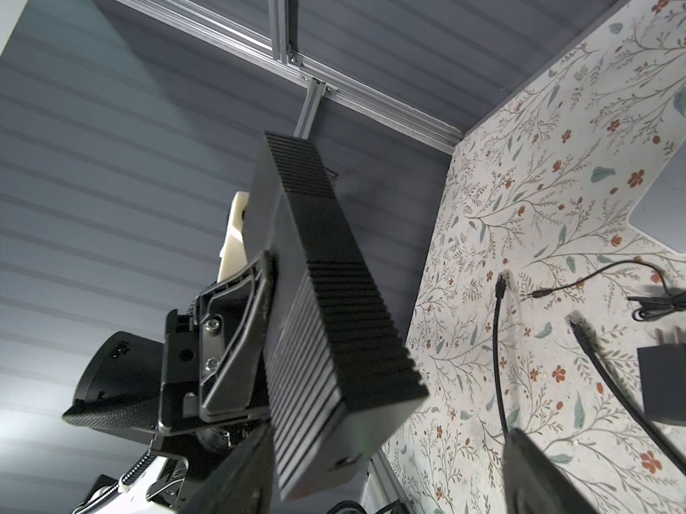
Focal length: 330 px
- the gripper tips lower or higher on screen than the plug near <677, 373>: Lower
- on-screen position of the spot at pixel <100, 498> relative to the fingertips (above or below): Below
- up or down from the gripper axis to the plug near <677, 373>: Down
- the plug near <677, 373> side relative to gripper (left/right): Right
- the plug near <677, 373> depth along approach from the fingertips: 10.3 centimeters
